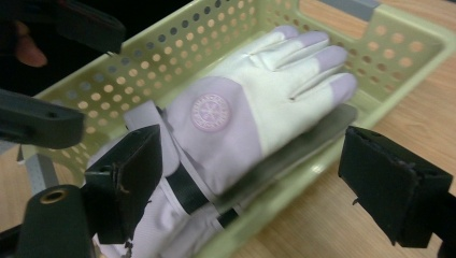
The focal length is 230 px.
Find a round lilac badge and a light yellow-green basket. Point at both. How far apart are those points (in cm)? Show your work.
Round lilac badge: at (211, 114), depth ≈ 17.4 cm
Light yellow-green basket: at (168, 56), depth ≈ 26.3 cm
Gap across the image ≈ 8.9 cm
Depth gap = 26.3 - 17.4 = 8.9 cm
Straight-line distance = √(gap across the image² + depth gap²) = √(8.9² + 8.9²) = 12.6 cm
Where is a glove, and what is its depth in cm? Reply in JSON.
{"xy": [272, 88], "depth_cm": 18.0}
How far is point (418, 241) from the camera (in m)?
0.068
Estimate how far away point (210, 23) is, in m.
0.269
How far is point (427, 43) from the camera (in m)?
0.173
